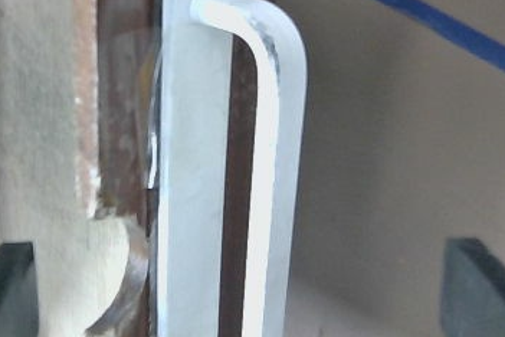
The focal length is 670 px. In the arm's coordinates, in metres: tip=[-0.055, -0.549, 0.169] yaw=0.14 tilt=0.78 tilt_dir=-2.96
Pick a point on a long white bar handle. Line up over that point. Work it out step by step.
Long white bar handle: at (203, 10)
Where the gripper would land: (298, 216)
Gap right in the picture ~ -0.023 m
Gap up in the picture ~ 0.053 m
Picture right, in the arm's axes = (cos(yaw), sin(yaw)) = (cos(0.14), sin(0.14)) = (0.990, 0.140)
Picture up, in the arm's axes = (-sin(yaw), cos(yaw)) = (-0.140, 0.990)
Move = gap right * picture right + gap up * picture up = -0.023 * (0.990, 0.140) + 0.053 * (-0.140, 0.990) = (-0.030, 0.049) m
Target = tip + move = (-0.055, -0.549) + (-0.030, 0.049) = (-0.085, -0.500) m
Length of the move = sqrt((-0.030)**2 + 0.049**2) = 0.057 m
Lined up before the move (within 0.02 m)? 0.057 >= 0.02, so no
